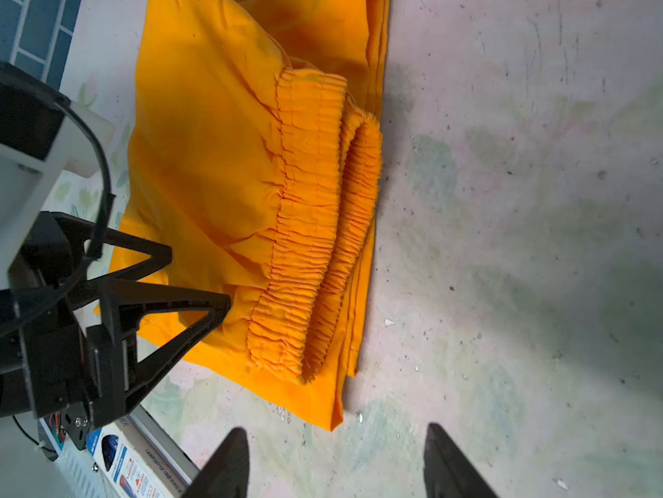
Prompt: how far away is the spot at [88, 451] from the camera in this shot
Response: 0.364 metres.

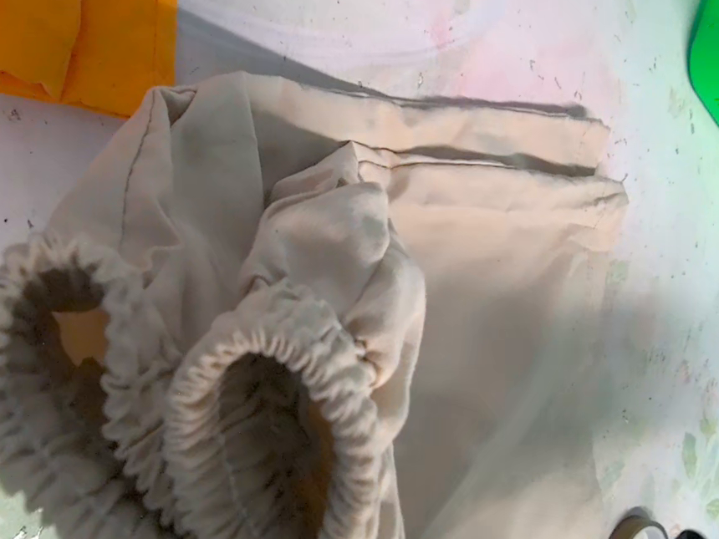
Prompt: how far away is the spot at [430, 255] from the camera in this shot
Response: 0.374 metres.

